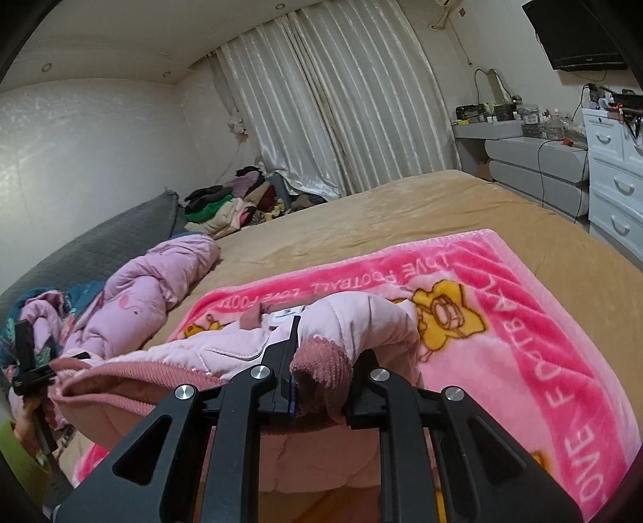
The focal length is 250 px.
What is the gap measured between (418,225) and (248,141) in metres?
2.437

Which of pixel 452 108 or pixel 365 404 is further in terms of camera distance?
pixel 452 108

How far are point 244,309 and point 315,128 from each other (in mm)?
2204

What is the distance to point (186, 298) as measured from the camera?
1036mm

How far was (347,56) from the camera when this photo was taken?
6.184ft

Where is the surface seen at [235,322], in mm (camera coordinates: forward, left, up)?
(596, 214, -148)

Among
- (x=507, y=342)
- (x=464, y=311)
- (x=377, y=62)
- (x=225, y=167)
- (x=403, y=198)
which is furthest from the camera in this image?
(x=225, y=167)

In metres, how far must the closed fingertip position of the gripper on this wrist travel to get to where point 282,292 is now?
0.601

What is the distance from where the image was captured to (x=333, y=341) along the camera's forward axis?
0.281 ft

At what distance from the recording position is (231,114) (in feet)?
7.732

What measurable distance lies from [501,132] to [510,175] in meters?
0.355

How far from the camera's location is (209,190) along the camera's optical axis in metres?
1.958

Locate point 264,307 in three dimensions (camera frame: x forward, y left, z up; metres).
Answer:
(0.617, 0.141, -0.110)

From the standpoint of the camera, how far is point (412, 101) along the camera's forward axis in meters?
2.042

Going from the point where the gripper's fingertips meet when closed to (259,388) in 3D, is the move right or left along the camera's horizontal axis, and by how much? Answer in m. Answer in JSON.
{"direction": "left", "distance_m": 0.021}

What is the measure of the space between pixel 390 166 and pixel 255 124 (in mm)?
1555

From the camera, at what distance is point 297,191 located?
8.433ft

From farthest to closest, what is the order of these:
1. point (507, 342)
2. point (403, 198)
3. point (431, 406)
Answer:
point (403, 198)
point (507, 342)
point (431, 406)

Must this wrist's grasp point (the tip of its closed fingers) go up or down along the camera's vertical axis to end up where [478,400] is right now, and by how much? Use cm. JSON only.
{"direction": "down", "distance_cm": 14.1}

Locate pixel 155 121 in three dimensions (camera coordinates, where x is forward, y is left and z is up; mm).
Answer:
(1952, 1823, 1595)

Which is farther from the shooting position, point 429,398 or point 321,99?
point 321,99

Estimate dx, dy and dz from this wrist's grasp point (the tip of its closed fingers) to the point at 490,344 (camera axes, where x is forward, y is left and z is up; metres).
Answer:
(0.165, -0.259, -0.084)

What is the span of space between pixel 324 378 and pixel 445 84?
303.7cm

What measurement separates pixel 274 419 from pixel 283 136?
274.6 cm

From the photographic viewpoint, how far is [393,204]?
1097mm

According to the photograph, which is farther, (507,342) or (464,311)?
(464,311)

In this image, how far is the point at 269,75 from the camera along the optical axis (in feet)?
6.749
